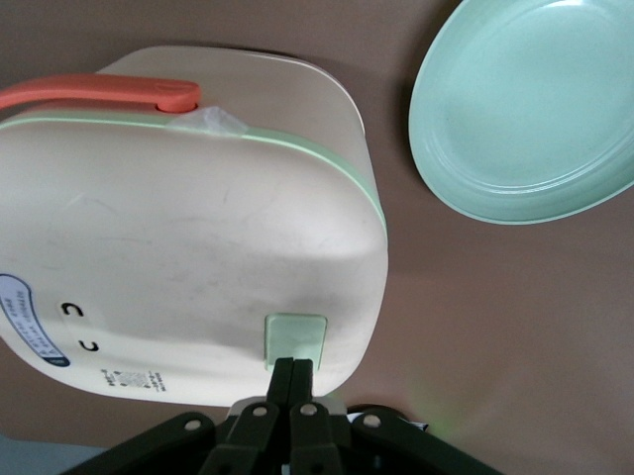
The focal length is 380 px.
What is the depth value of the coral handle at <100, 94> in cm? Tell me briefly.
14.4 centimeters from the camera.
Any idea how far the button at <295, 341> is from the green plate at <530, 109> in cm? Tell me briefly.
About 24.3 centimeters, straight-line.
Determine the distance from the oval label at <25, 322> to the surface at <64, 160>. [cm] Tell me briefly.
Best guess: 8.2 centimeters.
